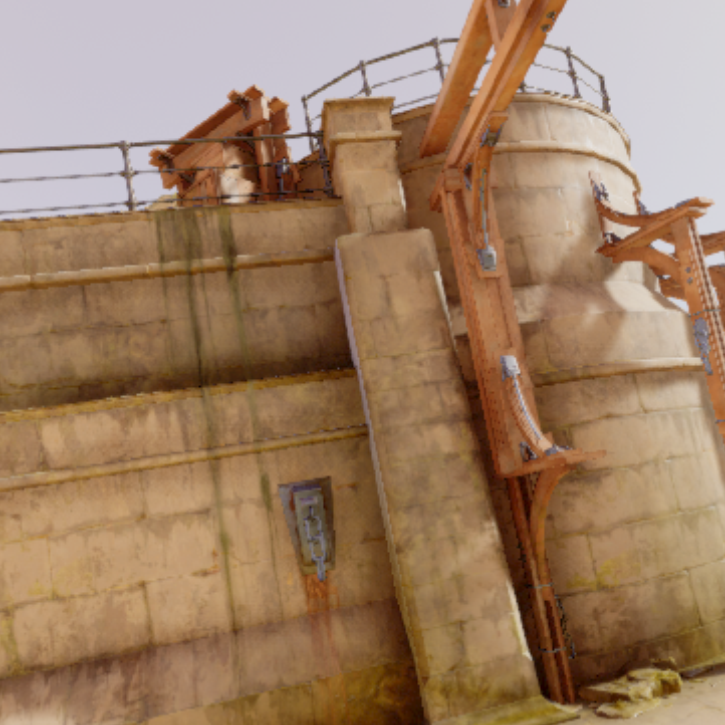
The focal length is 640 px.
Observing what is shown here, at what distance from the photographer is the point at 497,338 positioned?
6637mm

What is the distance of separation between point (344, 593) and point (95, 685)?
2.46m

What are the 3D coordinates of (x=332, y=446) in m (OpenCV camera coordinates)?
(-0.31, 0.93, 6.87)

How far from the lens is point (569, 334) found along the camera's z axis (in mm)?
7198

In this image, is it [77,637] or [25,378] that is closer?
[77,637]

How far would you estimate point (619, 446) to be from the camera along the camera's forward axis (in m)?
6.95

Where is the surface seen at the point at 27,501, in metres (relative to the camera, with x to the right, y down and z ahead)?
(-3.26, 1.38, 6.35)

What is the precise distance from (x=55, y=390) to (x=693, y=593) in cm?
720

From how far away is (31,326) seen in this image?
7.00 meters

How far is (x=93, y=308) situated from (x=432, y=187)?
419 cm

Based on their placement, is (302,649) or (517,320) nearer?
(302,649)

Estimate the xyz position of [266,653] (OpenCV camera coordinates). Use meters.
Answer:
(-0.93, 2.85, 6.07)

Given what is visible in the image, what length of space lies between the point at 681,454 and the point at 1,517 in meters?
7.27

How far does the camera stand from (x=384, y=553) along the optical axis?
665 centimetres

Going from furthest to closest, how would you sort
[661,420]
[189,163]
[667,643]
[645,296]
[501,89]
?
[189,163]
[645,296]
[661,420]
[667,643]
[501,89]

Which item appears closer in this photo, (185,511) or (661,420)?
(185,511)

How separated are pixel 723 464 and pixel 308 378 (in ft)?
17.2

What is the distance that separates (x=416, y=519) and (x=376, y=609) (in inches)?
42.1

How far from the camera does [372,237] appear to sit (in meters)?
7.40

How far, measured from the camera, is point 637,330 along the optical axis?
24.5 feet

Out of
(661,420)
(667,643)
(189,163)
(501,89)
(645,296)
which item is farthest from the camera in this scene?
(189,163)

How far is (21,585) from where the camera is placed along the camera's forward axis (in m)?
6.14

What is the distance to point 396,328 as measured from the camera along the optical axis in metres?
7.05
